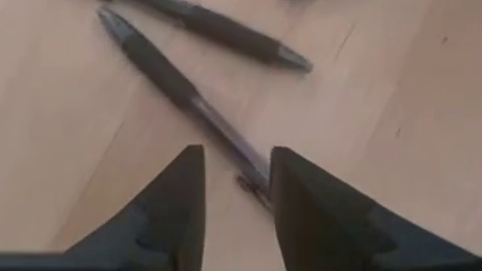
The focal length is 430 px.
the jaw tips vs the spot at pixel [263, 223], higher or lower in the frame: higher
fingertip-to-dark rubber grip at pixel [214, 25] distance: 86 mm
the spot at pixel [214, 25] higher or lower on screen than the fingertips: higher
